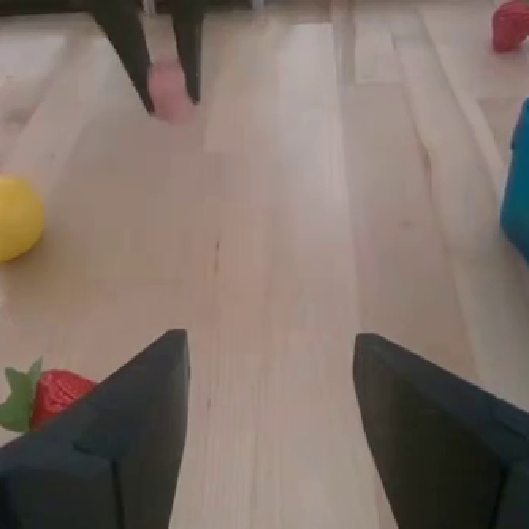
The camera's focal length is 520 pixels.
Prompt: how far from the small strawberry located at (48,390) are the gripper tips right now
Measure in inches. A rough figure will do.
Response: Approx. 5 in

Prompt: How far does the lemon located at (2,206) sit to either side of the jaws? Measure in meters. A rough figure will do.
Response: Left by 0.13 m

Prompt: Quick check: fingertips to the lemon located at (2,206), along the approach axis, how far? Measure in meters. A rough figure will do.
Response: Approx. 0.18 m

